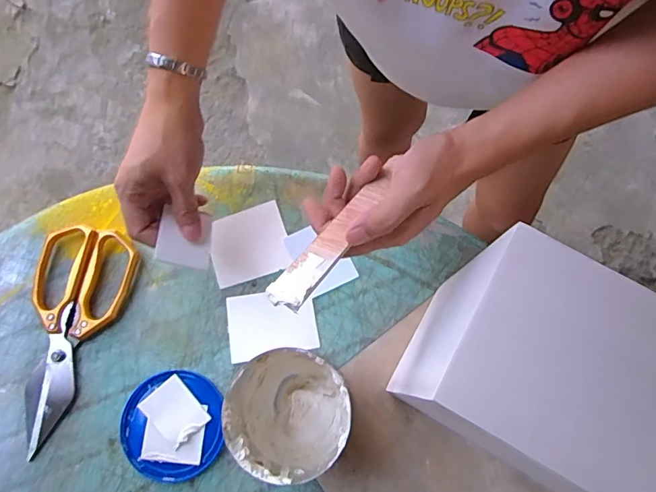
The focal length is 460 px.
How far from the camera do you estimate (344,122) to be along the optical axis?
1.289 metres

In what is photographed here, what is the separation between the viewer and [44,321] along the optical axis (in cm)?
47.1

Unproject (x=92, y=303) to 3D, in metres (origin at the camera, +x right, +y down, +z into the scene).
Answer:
(-0.243, 0.059, 0.479)

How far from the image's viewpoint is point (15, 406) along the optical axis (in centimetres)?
45.7

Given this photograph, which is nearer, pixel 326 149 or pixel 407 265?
pixel 407 265

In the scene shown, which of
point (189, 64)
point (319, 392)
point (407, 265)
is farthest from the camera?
point (407, 265)

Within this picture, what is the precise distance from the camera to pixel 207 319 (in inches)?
19.10

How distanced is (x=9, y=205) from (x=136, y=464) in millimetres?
1075

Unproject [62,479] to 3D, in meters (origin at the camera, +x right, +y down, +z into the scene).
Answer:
(-0.255, 0.224, 0.446)

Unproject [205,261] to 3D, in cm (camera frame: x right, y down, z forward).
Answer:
(-13.1, 1.7, 49.8)

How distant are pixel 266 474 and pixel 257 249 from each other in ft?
0.746

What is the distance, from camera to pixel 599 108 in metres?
0.310

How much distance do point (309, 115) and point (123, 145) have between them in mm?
521

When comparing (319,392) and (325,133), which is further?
(325,133)

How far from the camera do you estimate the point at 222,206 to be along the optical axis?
51.0 cm

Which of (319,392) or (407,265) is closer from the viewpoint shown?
(319,392)

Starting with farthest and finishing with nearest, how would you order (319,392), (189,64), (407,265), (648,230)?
(648,230) → (407,265) → (319,392) → (189,64)

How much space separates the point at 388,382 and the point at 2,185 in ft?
4.099

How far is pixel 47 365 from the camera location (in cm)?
45.9

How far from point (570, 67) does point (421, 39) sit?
124 mm

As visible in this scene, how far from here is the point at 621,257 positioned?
121.3 cm

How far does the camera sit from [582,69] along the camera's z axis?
30.6cm

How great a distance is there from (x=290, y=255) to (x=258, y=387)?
5.44 inches
